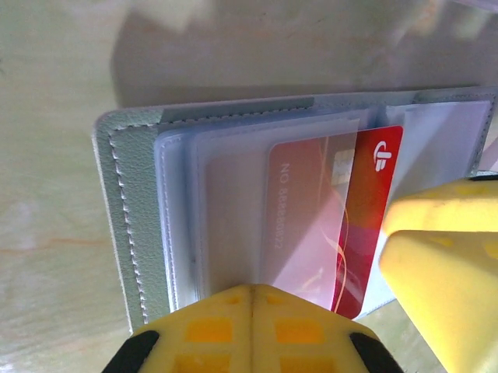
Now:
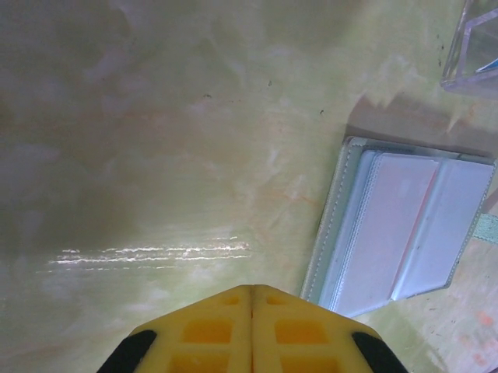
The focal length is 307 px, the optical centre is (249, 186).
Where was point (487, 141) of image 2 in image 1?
[474, 57]
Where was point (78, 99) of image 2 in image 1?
out of view
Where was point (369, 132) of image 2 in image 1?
[181, 84]
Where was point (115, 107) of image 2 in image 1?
out of view
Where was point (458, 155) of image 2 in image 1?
[414, 92]
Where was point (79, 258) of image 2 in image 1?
out of view
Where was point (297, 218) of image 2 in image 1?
[66, 275]
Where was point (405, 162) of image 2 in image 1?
[272, 131]
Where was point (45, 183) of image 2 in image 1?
out of view
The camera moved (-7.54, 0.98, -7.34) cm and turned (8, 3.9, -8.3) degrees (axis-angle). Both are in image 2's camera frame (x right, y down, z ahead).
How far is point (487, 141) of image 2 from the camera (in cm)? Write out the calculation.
Match in image 1: (474, 57)
Lens distortion: small
Without the rotation = (474, 57) rotated by (-8, -3.9, 8.3) degrees = (447, 138)
Disparity in x = 447 - 487 = -40 px
Pixels from centre = 447 - 249 = 198 px
Depth = (focal length * move right - pixels from centre * move ahead) / disparity = (307 * (-7.54) - 198 * (-7.34)) / (-40) = (-2314.78 - (-1453.32)) / (-40) = -861.46 / (-40) = 21.5 cm
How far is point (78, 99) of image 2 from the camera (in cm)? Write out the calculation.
Match in image 1: out of view, so can't triangulate
Depth ≈ 8.4 cm
